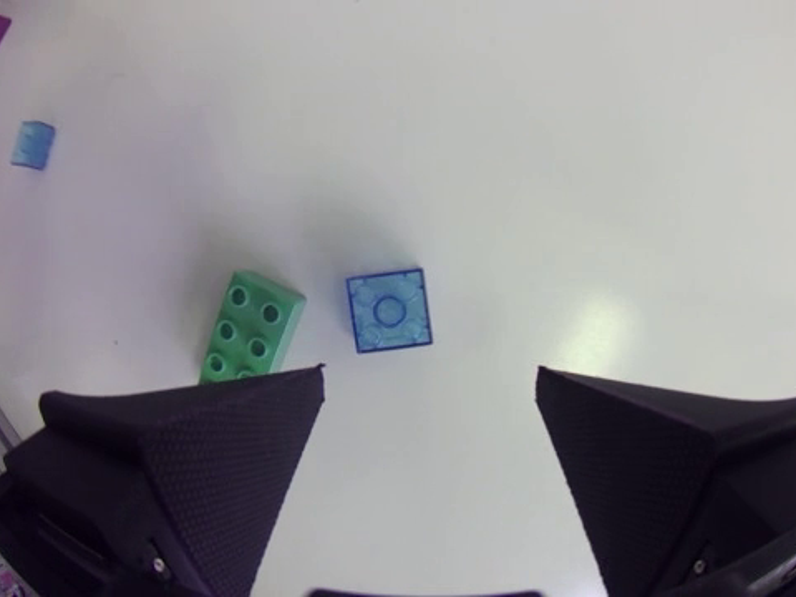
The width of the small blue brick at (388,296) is 29 millimeters.
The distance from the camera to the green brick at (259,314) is 140 millimeters.
